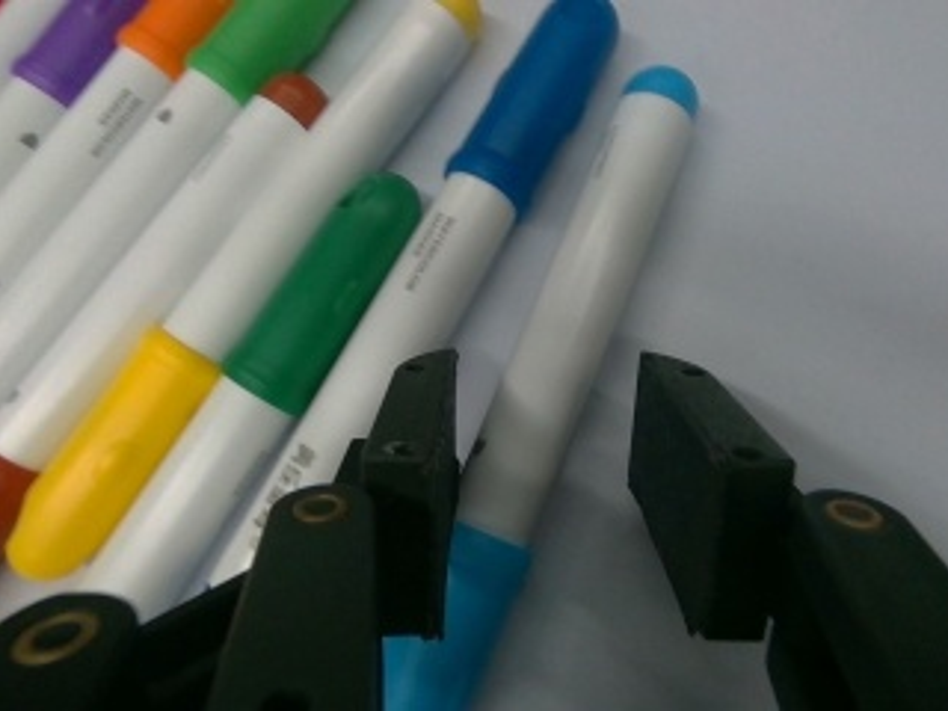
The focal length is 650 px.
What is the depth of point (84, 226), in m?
0.125
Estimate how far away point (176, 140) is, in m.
0.127
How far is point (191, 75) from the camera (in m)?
0.130
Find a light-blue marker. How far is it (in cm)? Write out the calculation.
Position in the image: (567, 324)
Endpoints: (503, 376), (583, 409)
Apparent size = √((583 − 503)² + (409 − 376)²) = 87 px
Real size ≈ 1.5 cm
Distance = focal length × real size ÷ apparent size = 650 × 1.5 ÷ 87 = 11.2 cm
